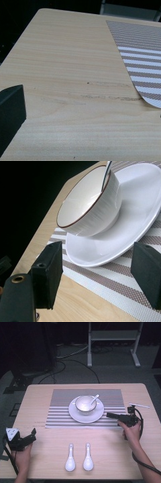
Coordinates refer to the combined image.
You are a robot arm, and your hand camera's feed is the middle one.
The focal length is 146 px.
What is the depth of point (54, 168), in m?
1.193
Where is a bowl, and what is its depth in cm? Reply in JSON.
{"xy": [89, 211], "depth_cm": 18.0}
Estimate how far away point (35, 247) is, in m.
0.494
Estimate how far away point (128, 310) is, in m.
0.154
